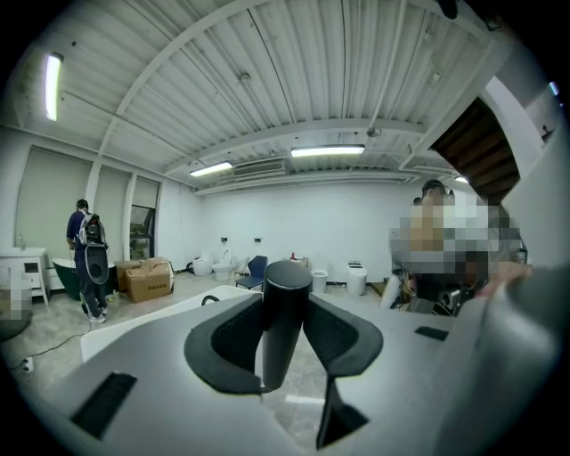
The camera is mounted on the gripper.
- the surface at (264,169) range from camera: 287.2 cm
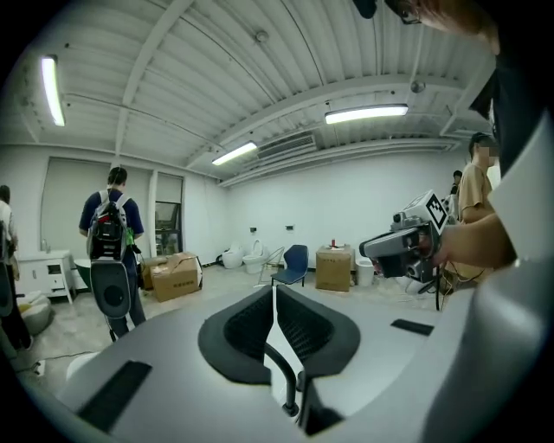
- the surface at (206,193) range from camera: 363.4 cm
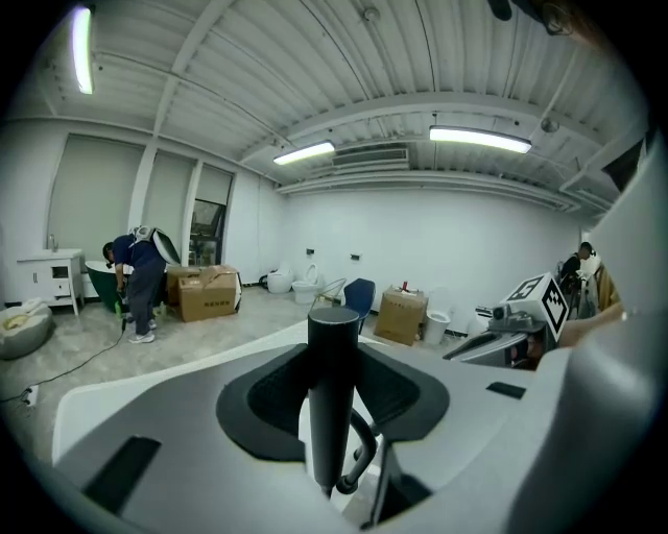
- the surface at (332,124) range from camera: 155.5 cm
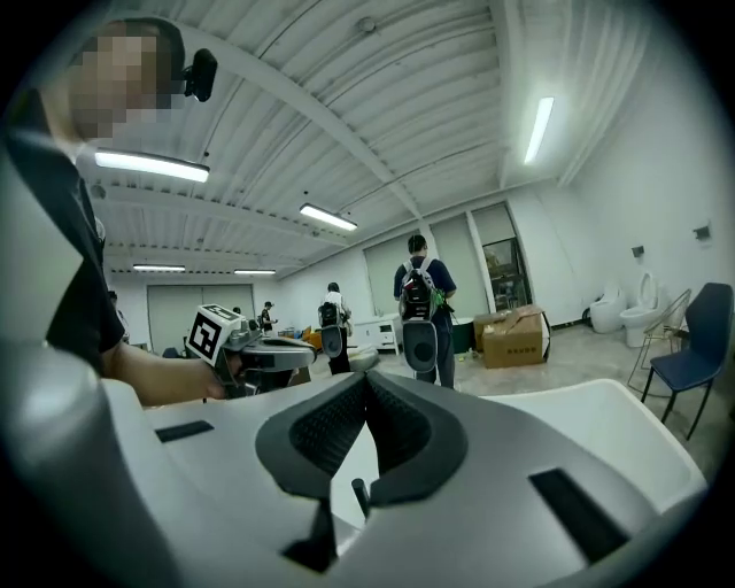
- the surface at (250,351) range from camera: 21.9 cm
